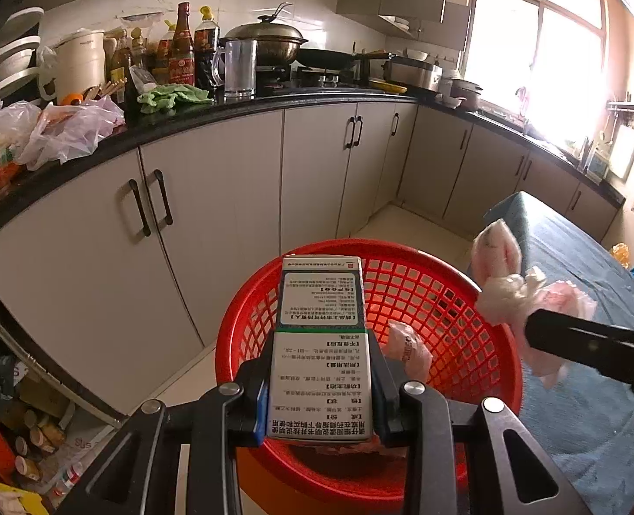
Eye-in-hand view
In camera coordinates, pixel (362, 327) has a depth of 9.5 cm.
The depth of pixel (465, 179) is 141.2 cm.
Pixel (319, 321) is at a depth of 9.7 cm.
The actual distance between pixel (465, 179) and pixel (357, 59) is close to 96.4 cm.
